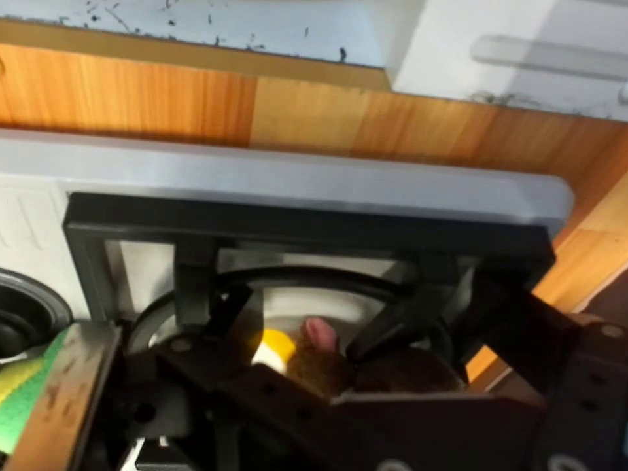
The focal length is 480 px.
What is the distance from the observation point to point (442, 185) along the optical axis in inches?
5.52

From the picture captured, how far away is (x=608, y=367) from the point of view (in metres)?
0.097

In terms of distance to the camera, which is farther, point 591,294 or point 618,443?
point 591,294

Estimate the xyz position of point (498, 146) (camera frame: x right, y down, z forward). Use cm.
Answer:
(5.5, -2.7, 14.6)

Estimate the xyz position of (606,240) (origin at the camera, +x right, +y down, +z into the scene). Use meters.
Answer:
(0.108, 0.002, 0.183)

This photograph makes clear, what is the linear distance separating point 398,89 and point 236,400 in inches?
3.48

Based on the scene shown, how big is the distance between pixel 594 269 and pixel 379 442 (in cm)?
15.9

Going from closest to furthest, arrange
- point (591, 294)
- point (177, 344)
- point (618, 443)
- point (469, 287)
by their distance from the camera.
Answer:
1. point (618, 443)
2. point (177, 344)
3. point (469, 287)
4. point (591, 294)

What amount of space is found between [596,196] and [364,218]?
0.085 meters

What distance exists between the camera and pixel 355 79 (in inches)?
5.13

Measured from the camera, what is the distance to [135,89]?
123mm

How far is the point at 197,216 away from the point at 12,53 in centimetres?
5.9

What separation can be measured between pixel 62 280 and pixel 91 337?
0.191ft

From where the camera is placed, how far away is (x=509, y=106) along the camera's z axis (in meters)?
0.135

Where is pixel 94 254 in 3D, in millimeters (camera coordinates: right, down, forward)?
(-63, 5, 136)

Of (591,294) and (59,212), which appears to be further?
(591,294)

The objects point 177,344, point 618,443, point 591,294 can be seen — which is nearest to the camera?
point 618,443

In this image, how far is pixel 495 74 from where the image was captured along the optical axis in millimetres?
128

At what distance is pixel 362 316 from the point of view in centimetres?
16.7

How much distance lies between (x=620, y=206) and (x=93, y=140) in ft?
0.559

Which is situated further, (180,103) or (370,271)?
(370,271)

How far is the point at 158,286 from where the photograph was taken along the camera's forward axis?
0.164 metres

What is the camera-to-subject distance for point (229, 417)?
3.66 inches
